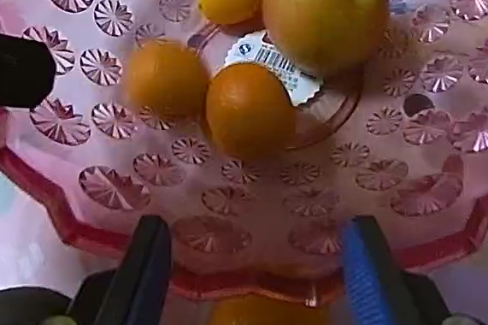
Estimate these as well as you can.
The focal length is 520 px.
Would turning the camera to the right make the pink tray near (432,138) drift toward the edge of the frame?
no

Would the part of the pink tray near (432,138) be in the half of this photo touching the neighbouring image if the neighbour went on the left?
no

